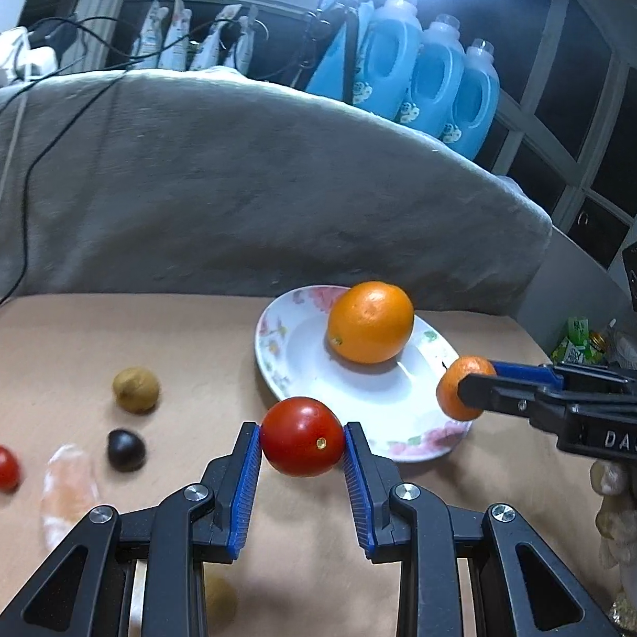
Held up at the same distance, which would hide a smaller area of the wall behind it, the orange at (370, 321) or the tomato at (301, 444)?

The tomato

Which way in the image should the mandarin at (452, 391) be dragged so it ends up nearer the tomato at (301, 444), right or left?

Left

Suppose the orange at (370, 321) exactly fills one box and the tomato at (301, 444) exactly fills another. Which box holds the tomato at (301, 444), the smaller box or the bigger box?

The smaller box

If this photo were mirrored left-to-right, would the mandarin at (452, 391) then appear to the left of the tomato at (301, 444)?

Yes

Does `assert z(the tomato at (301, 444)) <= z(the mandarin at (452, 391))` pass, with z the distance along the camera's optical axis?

Yes

